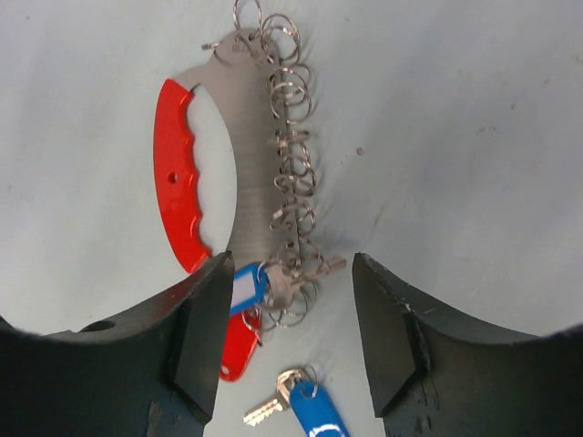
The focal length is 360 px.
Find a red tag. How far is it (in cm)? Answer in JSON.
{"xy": [241, 341], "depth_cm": 20.7}
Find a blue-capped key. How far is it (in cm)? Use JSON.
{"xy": [311, 402], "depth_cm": 19.4}
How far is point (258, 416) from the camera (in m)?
0.211
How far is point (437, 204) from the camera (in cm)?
17.3
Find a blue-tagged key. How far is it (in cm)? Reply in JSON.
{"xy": [250, 284], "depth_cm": 20.0}
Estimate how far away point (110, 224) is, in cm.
23.8
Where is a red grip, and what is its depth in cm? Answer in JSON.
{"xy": [175, 170], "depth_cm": 21.6}
